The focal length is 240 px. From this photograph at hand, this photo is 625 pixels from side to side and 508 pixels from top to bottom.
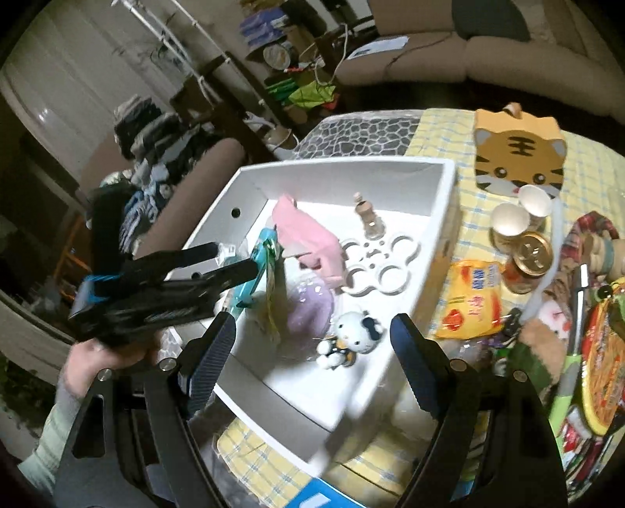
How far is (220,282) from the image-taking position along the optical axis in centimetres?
17.7

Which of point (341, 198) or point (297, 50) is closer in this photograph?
point (341, 198)

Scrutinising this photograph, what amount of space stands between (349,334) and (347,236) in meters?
0.163

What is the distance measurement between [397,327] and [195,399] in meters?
0.093

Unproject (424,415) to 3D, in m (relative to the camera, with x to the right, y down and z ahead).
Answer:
(0.105, 0.150, 0.166)

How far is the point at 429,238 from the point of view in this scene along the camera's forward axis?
7.06 inches

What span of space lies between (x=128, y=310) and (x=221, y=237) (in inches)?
13.31

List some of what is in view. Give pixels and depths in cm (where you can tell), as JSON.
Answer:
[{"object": "gold can", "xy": [527, 262]}, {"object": "checked cloth", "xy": [441, 129], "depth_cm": 37.1}, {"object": "tiger box", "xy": [516, 152]}, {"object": "yellow snack bag", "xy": [473, 301], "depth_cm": 18.9}, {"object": "white cat toy", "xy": [354, 332], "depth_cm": 23.5}]

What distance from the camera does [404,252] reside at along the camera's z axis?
0.291 metres

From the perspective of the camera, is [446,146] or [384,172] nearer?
[384,172]

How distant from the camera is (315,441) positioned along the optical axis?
174 mm

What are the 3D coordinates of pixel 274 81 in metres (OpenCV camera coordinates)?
(-0.278, -1.295, 1.492)

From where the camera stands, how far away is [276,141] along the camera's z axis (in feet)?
3.984

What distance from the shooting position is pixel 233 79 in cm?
123.5

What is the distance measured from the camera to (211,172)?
0.897 meters

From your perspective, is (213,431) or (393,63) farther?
(393,63)

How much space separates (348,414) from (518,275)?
204 millimetres

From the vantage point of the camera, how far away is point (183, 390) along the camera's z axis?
0.066 m
